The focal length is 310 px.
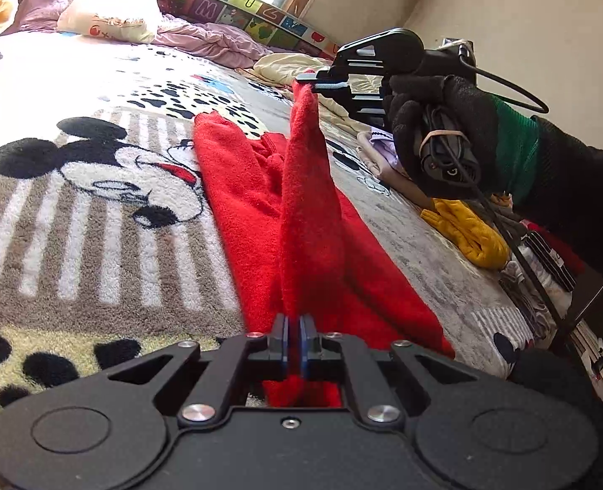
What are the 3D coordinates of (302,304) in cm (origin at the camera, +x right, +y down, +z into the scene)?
(0.1, 3.2, 16.7)

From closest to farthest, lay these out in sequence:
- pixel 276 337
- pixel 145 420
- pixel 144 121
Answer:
pixel 145 420 < pixel 276 337 < pixel 144 121

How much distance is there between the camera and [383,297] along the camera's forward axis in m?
0.246

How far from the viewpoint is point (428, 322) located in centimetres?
23.9

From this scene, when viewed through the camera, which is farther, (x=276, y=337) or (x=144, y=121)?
(x=144, y=121)

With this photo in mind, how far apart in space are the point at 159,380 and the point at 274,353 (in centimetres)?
4.1

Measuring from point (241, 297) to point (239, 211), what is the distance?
8.2cm

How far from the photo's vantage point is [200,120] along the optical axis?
0.354m

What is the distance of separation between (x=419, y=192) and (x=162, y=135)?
58.1 centimetres

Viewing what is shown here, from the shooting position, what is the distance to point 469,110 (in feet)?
0.672

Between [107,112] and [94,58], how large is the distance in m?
0.377

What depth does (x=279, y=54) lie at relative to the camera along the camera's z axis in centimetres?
117.8

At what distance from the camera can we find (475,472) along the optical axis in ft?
0.127

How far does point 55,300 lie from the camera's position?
0.368ft

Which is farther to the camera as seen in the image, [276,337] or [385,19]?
[385,19]

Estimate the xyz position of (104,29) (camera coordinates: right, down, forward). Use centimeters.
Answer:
(-63.5, -71.4, 68.2)

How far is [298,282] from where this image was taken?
0.561 feet
